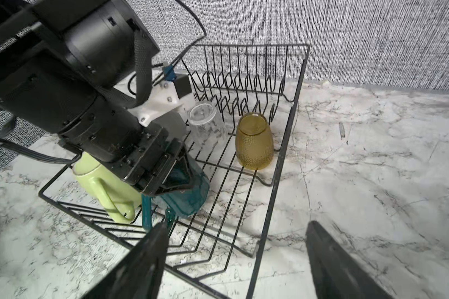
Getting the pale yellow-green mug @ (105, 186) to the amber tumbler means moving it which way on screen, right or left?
right
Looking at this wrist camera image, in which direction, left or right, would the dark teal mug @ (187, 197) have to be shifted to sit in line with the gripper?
right
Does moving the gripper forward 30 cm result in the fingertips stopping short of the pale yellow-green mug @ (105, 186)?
no
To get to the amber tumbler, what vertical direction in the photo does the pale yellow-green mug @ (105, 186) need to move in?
up
